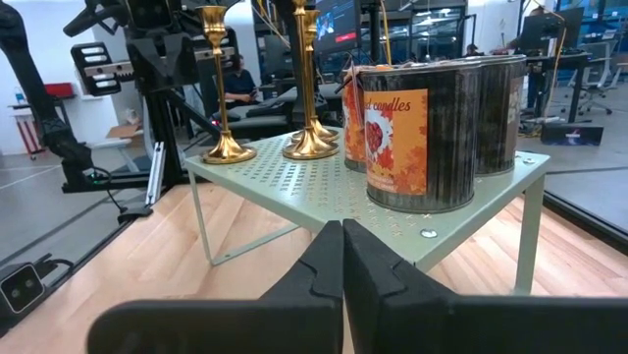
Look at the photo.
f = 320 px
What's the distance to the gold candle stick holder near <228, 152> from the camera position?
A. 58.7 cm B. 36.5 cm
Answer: B.
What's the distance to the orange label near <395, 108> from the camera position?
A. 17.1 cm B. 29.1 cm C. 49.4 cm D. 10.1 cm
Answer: A.
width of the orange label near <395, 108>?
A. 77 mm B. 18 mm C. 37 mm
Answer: C.
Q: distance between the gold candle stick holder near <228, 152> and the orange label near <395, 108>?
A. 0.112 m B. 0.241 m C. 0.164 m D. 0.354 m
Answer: B.
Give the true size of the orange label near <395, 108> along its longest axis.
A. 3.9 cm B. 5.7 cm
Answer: B.
